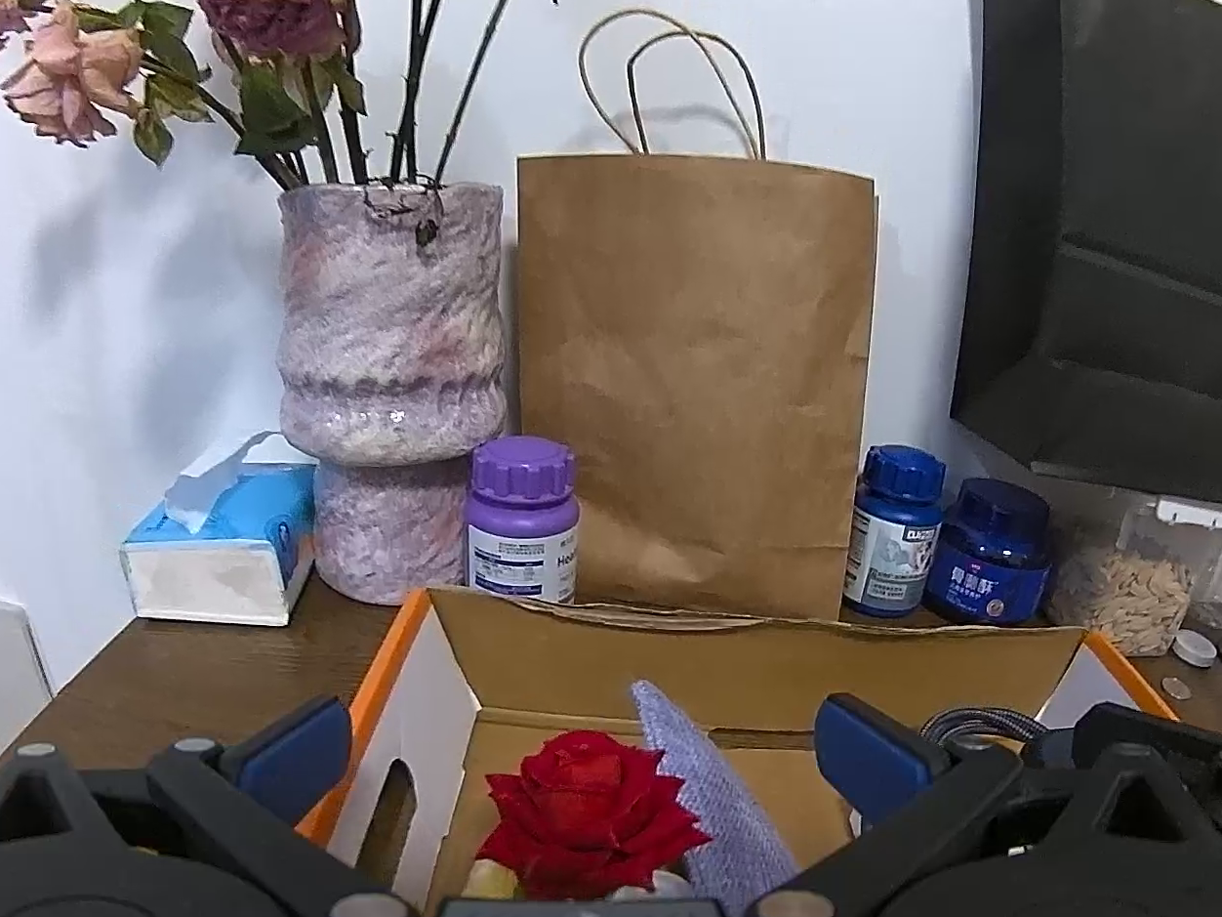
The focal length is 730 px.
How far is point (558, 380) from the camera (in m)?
0.414
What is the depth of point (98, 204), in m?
0.442
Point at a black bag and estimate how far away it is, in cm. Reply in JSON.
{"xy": [1151, 312], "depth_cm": 30.0}
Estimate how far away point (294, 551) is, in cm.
40.4
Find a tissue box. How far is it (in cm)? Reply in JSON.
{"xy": [245, 562], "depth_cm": 36.9}
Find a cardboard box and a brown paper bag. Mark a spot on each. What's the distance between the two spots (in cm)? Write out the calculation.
Cardboard box: at (472, 678), depth ≈ 32.0 cm
Brown paper bag: at (695, 299), depth ≈ 37.1 cm
Difference across the image ≈ 21.7 cm
Depth difference = 37.1 - 32.0 = 5.1 cm
Distance = √(difference across the image² + depth difference²) = √(21.7² + 5.1²) = 22.3 cm
